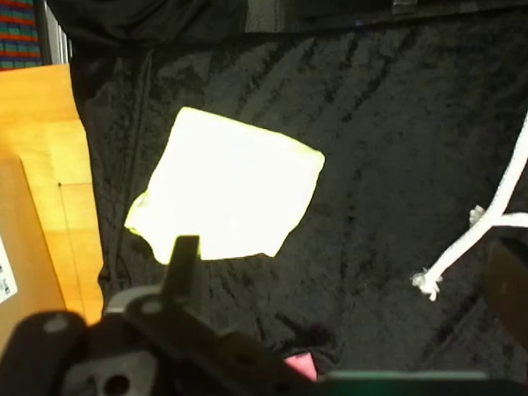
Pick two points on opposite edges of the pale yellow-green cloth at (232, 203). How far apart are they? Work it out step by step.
Real size ≈ 16.4 cm
Edge pixels: (158, 166), (289, 231)
Size in the image = √((289 - 158)² + (231 - 166)²) = 146 px
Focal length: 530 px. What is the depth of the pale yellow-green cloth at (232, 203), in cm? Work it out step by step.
Distance from the camera = focal length · real size / size in the image = 530 · 16.4 / 146 = 59.5 cm
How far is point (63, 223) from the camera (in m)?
0.667
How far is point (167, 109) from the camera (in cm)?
61.0
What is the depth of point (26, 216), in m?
0.641
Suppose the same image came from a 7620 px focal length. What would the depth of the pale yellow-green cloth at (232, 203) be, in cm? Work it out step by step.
Distance from the camera = focal length · real size / size in the image = 7620 · 16.4 / 146 = 855.9 cm
